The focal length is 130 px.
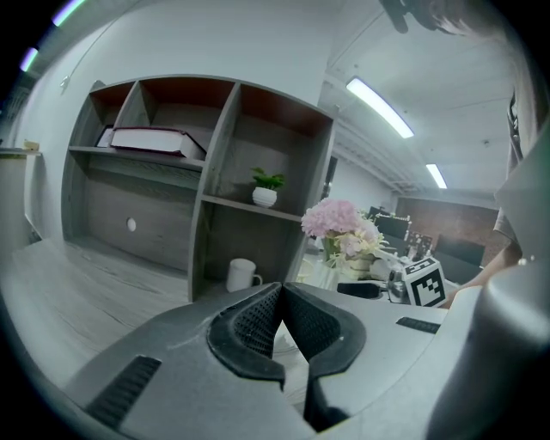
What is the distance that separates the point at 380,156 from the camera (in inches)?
98.73

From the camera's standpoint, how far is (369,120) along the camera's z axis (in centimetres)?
161.4

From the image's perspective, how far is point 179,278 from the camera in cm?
34.1

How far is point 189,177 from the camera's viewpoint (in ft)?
1.10

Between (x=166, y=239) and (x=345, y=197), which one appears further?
(x=345, y=197)

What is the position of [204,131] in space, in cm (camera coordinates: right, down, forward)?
(-22.0, -27.0, 32.3)

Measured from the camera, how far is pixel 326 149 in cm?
29.8

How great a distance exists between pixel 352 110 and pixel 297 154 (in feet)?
7.45

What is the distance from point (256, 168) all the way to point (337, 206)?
242 mm

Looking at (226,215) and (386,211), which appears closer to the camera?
(226,215)

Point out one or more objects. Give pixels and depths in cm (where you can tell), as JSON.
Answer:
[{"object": "small potted plant", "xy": [266, 187], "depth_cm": 33.4}, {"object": "closed book", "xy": [155, 140]}, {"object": "white mug", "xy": [241, 276], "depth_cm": 36.1}]

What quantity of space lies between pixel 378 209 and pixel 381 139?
7.481 ft

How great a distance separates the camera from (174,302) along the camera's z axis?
25.1 cm

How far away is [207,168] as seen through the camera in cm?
23.8

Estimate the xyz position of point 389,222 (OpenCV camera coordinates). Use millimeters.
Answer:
(1843, 38, 1728)

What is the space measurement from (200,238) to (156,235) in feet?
0.71

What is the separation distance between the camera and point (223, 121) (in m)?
0.22
